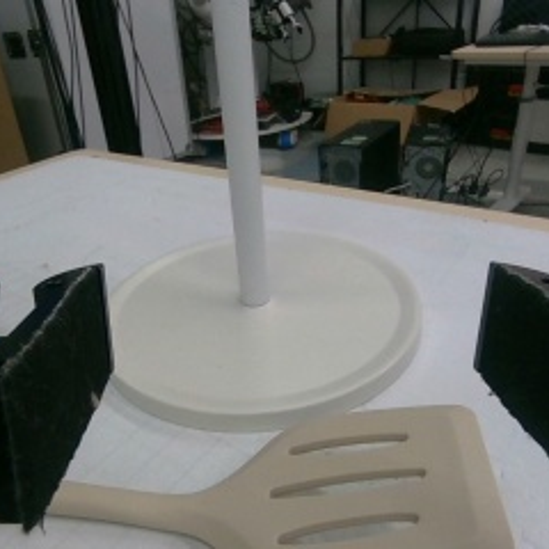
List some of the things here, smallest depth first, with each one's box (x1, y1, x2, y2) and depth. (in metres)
white round stand: [110, 233, 421, 430], 0.297 m
black computer tower: [403, 124, 453, 199], 1.741 m
black computer tower: [318, 119, 400, 192], 1.787 m
cardboard box: [325, 87, 478, 144], 2.538 m
cardboard box: [350, 37, 391, 57], 3.114 m

